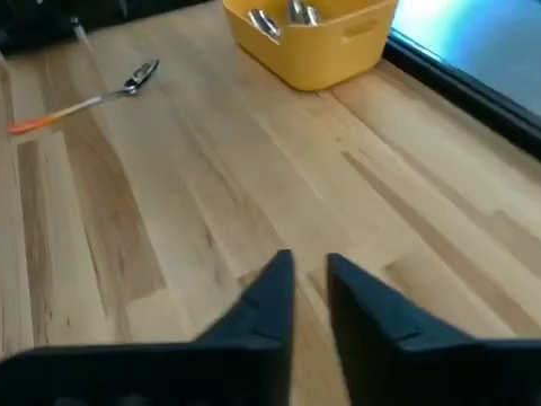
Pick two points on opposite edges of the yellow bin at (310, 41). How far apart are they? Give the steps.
Actual size ≈ 17.6 cm
Edges: (239, 45), (384, 45)
Apparent size = 384 − 239 = 145 px
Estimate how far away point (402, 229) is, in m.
0.278
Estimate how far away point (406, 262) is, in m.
0.260
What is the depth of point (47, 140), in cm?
36.6
